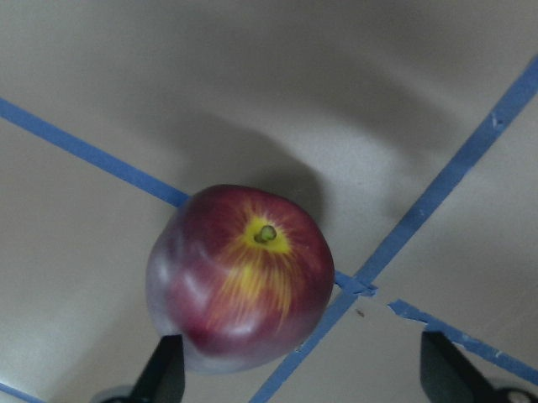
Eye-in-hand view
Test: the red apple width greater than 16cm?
No
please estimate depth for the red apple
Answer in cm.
Approximately 13.1cm
